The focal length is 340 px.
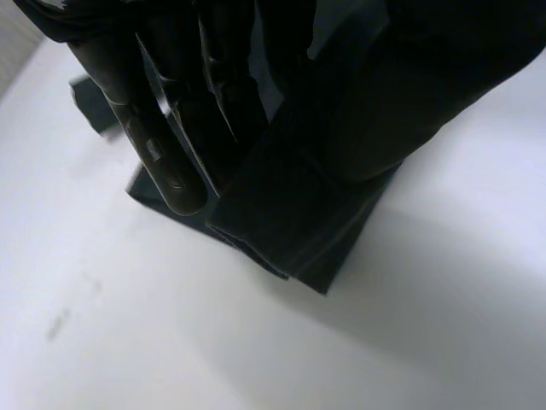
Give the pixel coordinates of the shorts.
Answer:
[299, 214]

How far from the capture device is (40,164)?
25.71 inches

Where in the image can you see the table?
(171, 341)

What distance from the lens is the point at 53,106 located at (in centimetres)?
64.1

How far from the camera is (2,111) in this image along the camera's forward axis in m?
0.596

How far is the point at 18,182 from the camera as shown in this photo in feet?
2.088

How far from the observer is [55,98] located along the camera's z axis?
64.1cm

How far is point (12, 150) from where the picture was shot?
0.620m

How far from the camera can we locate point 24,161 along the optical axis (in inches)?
24.97
